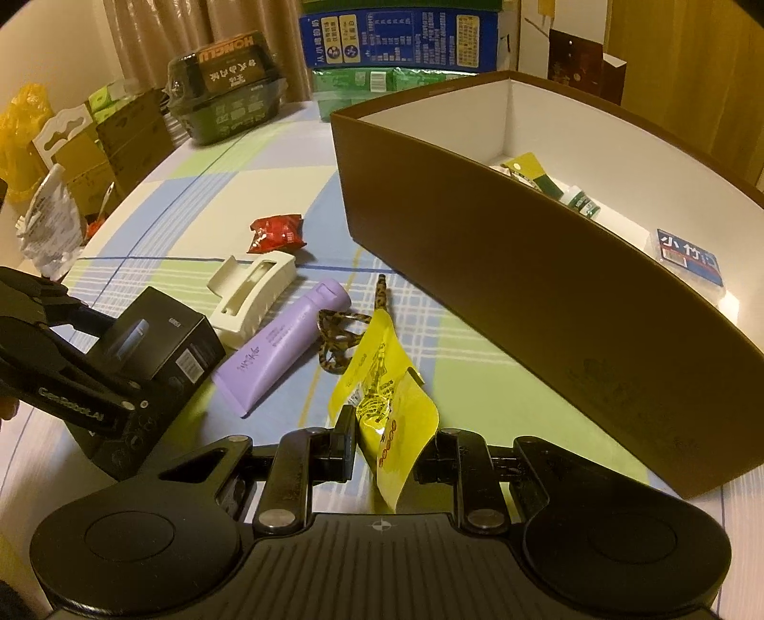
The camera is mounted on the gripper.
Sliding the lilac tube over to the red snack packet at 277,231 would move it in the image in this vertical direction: up.
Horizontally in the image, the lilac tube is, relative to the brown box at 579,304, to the left.
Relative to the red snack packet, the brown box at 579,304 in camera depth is closer.
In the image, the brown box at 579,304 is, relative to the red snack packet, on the right.
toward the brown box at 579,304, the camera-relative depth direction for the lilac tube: closer
